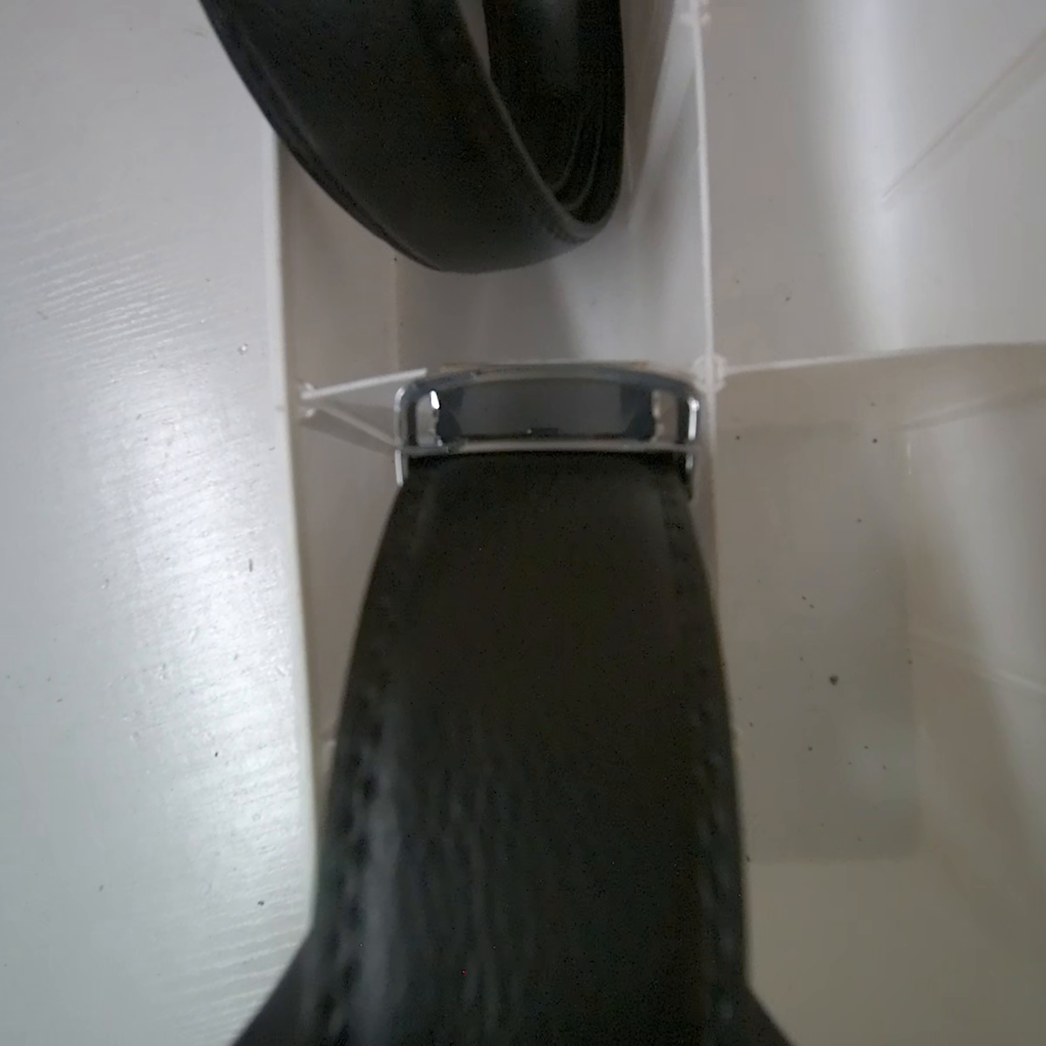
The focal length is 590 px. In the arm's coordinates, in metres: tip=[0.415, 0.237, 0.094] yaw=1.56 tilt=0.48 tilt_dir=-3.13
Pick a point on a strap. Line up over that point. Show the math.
Strap: at (457, 927)
Spot straight below the gripper: (507, 693)
Gap right in the image ≈ -0.003 m
Gap up in the image ≈ 0.017 m (as if seen from straight overhead; perspective puts the point's pixel below the landing spot)
Image right, in the arm's axes = (cos(yaw), sin(yaw)) = (cos(1.56), sin(1.56)) = (0.011, 1.000)
Image up, in the arm's axes = (-sin(yaw), cos(yaw)) = (-1.000, 0.011)
Move = gap right × image right + gap up × image up = -0.003 × (0.011, 1.000) + 0.017 × (-1.000, 0.011) = (-0.017, -0.003) m
New position = tip + move = (0.415, 0.237) + (-0.017, -0.003) = (0.398, 0.234) m
Distance to move = √((-0.017)² + (-0.003)²) = 0.017 m
Already lined up (within 0.02 m)? 0.017 < 0.02, so yes
